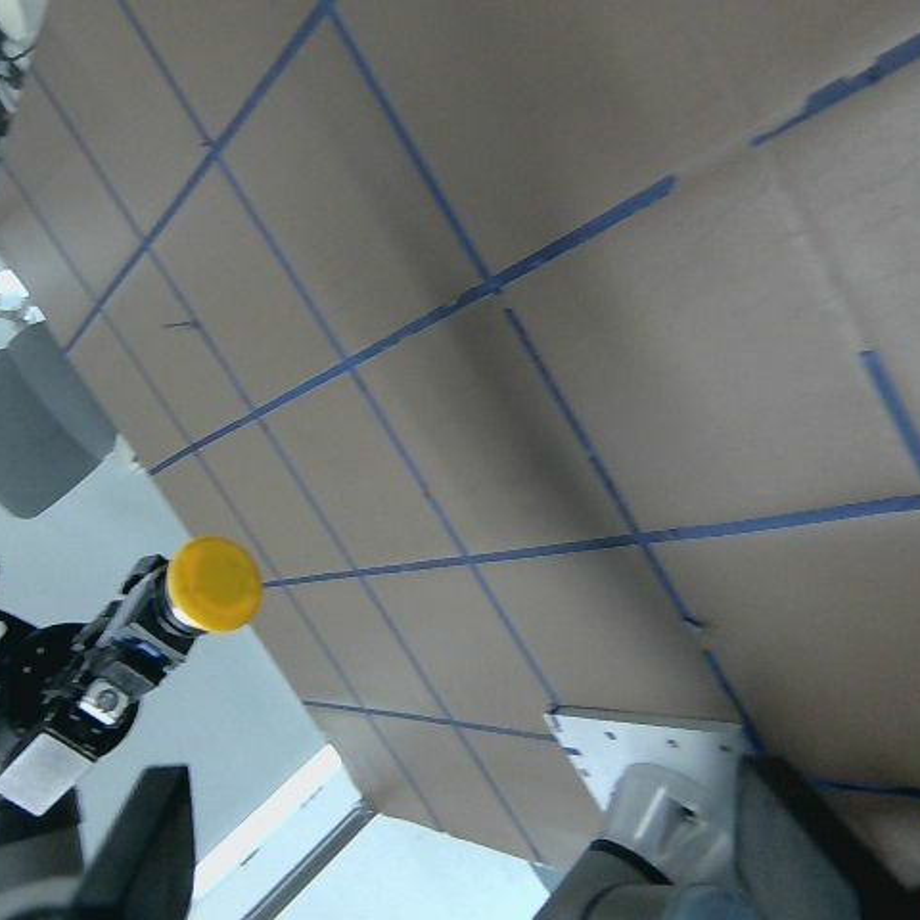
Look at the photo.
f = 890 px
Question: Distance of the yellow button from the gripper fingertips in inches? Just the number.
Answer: 12.9

